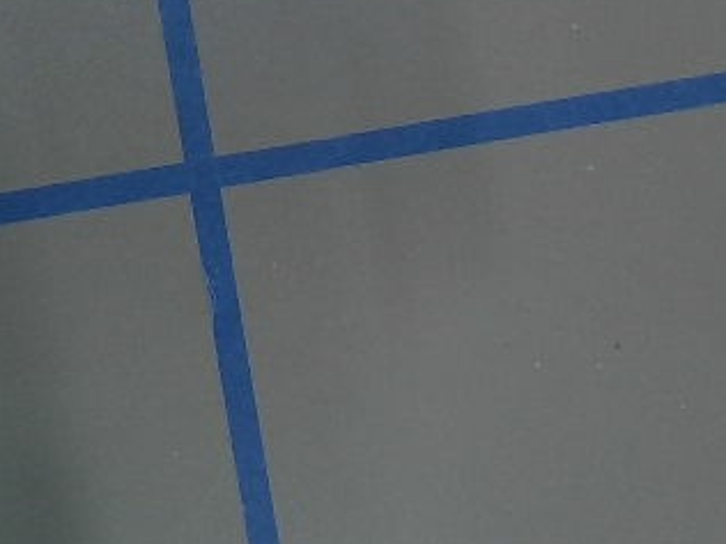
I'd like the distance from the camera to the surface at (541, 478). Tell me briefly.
In camera coordinates, the surface at (541, 478) has a depth of 0.359 meters.
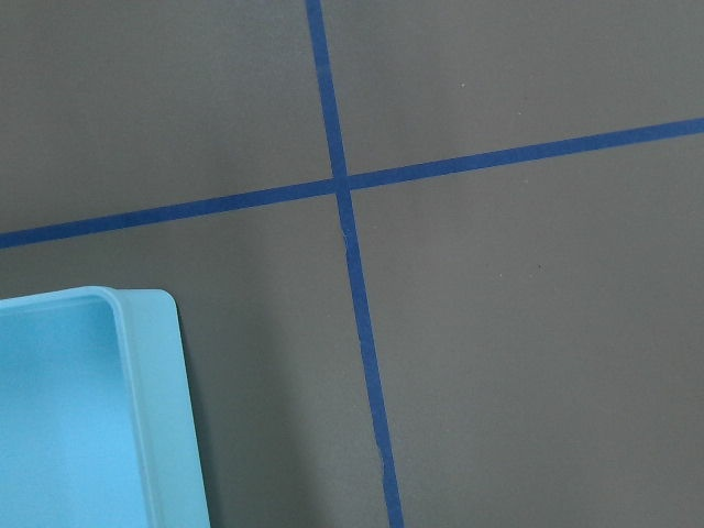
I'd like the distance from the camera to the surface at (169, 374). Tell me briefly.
In camera coordinates, the surface at (169, 374) has a depth of 0.315 meters.
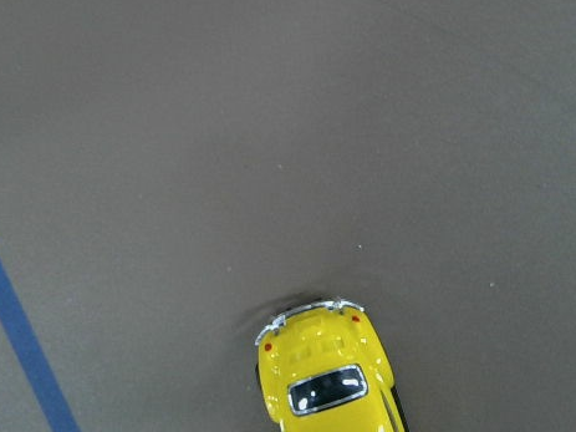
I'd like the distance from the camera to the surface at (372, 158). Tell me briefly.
In camera coordinates, the surface at (372, 158) has a depth of 0.216 meters.
